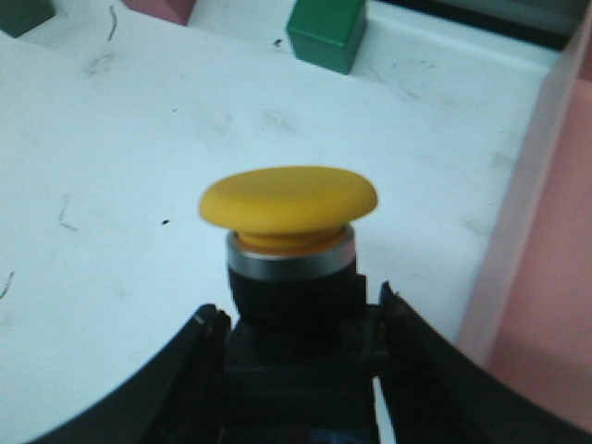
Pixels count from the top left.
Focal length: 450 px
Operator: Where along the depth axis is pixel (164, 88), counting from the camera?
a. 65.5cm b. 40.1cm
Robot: b.
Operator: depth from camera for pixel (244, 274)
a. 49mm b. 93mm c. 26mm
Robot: b.
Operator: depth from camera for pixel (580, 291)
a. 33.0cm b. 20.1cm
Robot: a.
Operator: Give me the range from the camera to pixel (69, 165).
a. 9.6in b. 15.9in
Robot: b.
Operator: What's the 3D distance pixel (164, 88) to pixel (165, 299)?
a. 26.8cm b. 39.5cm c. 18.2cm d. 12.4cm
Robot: c.
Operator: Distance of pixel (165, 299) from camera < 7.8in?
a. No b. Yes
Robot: a.
